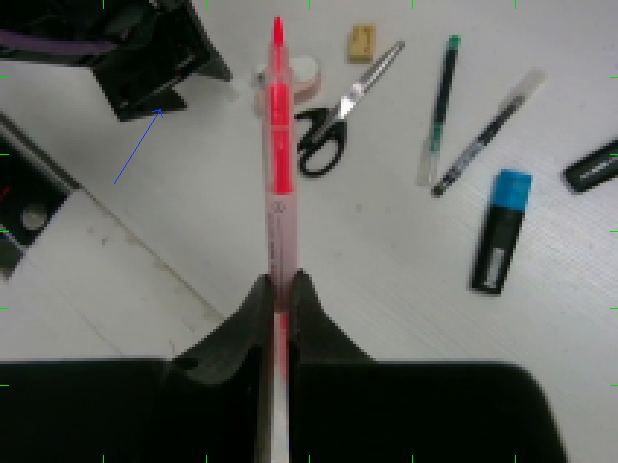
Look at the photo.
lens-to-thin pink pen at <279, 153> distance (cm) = 11.7
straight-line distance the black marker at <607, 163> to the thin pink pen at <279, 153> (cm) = 33.6
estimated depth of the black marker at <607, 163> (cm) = 33.9
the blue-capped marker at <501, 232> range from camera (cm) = 34.6
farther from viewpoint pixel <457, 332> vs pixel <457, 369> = pixel <457, 332>
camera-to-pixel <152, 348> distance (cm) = 40.3
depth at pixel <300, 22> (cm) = 42.0
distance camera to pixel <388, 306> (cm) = 36.8
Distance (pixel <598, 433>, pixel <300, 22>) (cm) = 44.6
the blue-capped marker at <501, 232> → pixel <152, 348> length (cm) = 33.6
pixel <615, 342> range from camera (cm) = 33.3
